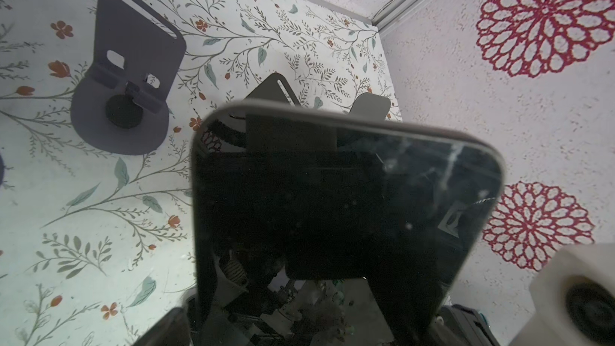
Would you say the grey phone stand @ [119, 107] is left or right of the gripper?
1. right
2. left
2. left
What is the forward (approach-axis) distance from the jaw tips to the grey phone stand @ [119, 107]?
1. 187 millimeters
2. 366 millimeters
1. 187 millimeters
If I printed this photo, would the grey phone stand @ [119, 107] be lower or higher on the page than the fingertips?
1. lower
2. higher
2. higher
